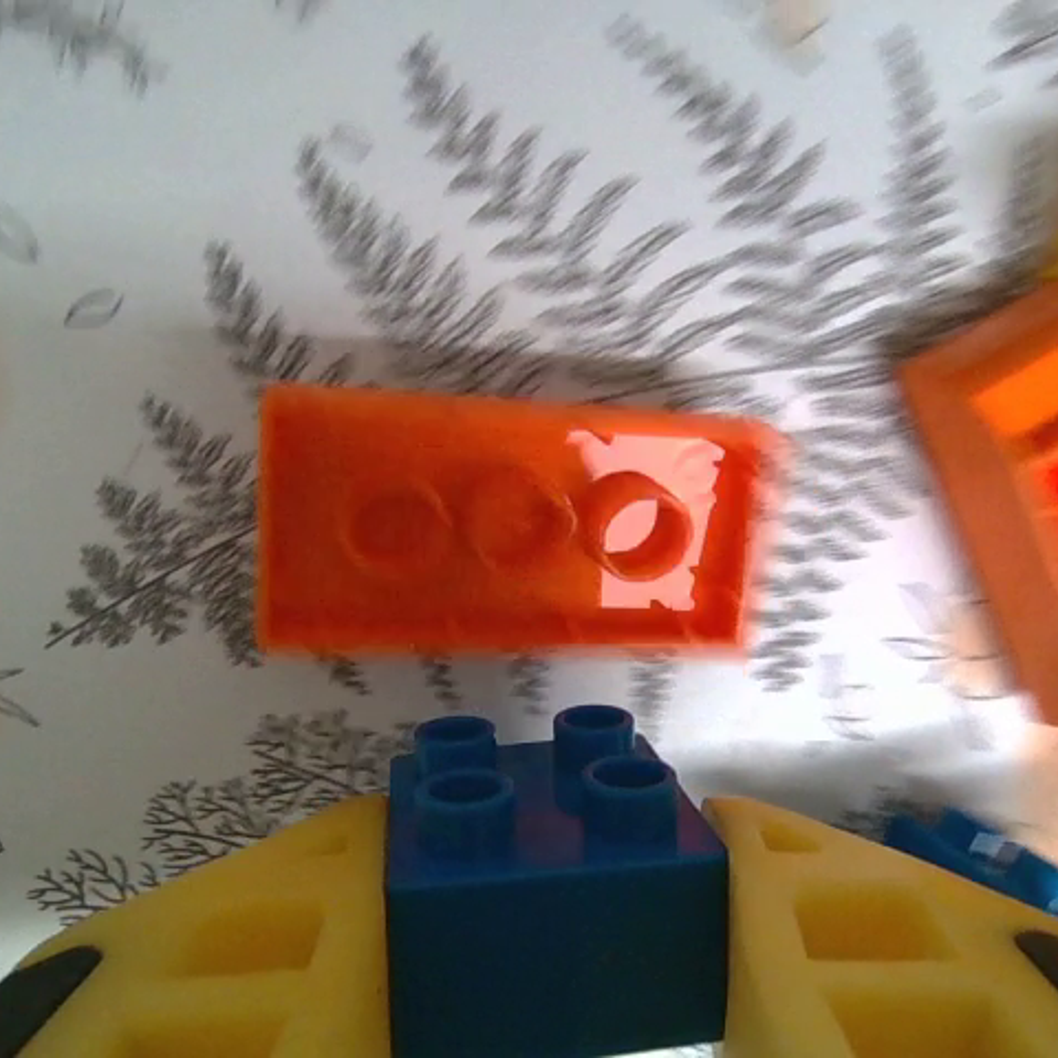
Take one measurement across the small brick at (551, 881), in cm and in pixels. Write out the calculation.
Actual size: about 3.1 cm
Endpoints: (386, 881), (728, 881)
Apparent size = 728 - 386 = 342 px
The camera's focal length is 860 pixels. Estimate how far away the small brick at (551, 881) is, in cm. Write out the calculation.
Depth = focal length * actual size / apparent size = 860 * 3.1 / 342 = 7.8 cm
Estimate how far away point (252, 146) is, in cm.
11.0
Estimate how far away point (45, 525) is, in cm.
10.8
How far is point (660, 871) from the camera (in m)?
0.077
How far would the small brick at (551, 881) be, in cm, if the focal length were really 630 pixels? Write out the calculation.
Depth = focal length * actual size / apparent size = 630 * 3.1 / 342 = 5.7 cm
